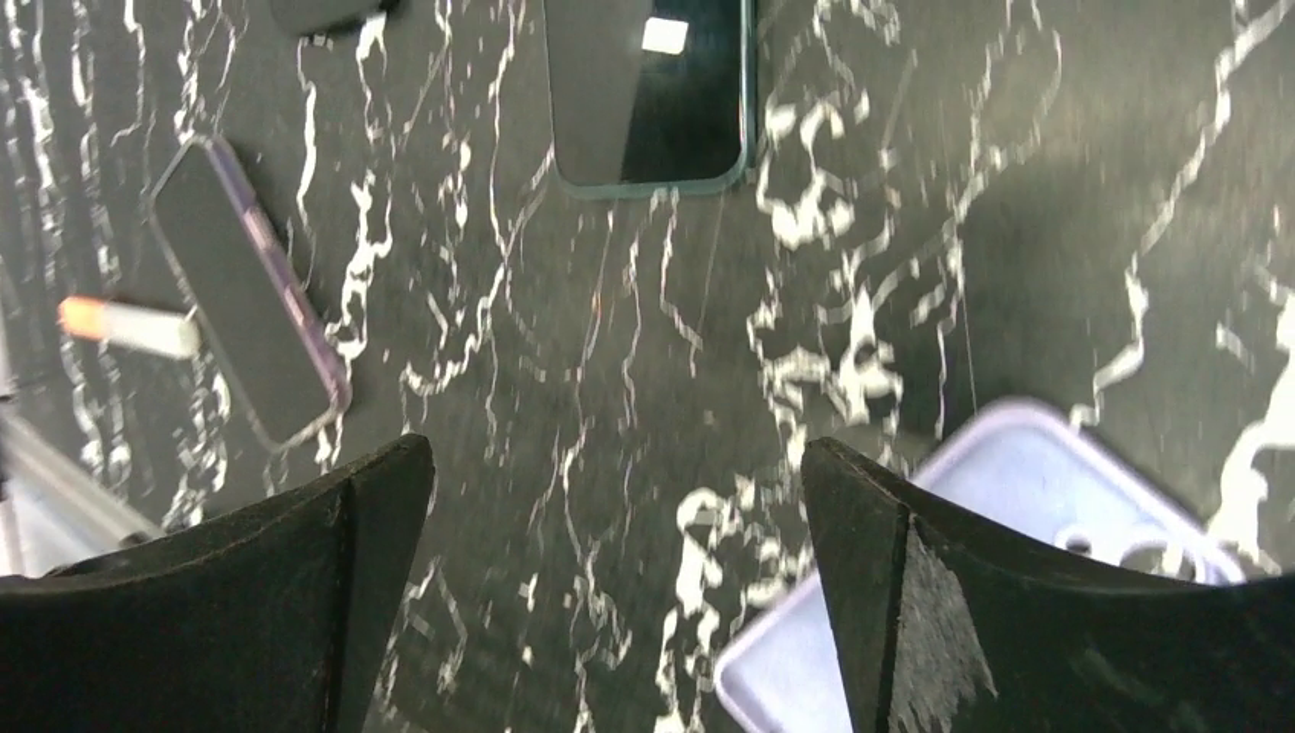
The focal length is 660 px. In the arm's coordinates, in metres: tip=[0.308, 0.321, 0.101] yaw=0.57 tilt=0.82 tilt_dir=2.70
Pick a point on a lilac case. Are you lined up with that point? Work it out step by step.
Lilac case: pixel (217, 151)
Where the gripper would land, going straight down: (747, 381)
Offset right in the image ~ -0.265 m
Offset up in the image ~ 0.089 m
Image right, in the arm's axes = (cos(yaw), sin(yaw)) = (cos(0.57), sin(0.57)) = (0.842, 0.540)
Image up, in the arm's axes = (-sin(yaw), cos(yaw)) = (-0.540, 0.842)
Move = offset right * image right + offset up * image up = -0.265 * (0.842, 0.540) + 0.089 * (-0.540, 0.842) = (-0.271, -0.068) m
Goal = tip + move = (0.308, 0.321) + (-0.271, -0.068) = (0.037, 0.253) m
Length of the move = sqrt((-0.271)**2 + (-0.068)**2) = 0.279 m
Lined up (within 0.02 m)? 0.279 >= 0.02, so no
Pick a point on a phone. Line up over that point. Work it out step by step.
Phone: pixel (263, 335)
Where the gripper would land, going straight down: (747, 381)
Offset right in the image ~ -0.251 m
Offset up in the image ~ 0.001 m
Image right, in the arm's axes = (cos(yaw), sin(yaw)) = (cos(0.57), sin(0.57)) = (0.842, 0.540)
Image up, in the arm's axes = (-sin(yaw), cos(yaw)) = (-0.540, 0.842)
Move = offset right * image right + offset up * image up = -0.251 * (0.842, 0.540) + 0.001 * (-0.540, 0.842) = (-0.212, -0.135) m
Goal = tip + move = (0.308, 0.321) + (-0.212, -0.135) = (0.096, 0.186) m
Length of the move = sqrt((-0.212)**2 + (-0.135)**2) = 0.251 m
Lined up before moving (within 0.02 m)? 0.251 >= 0.02, so no
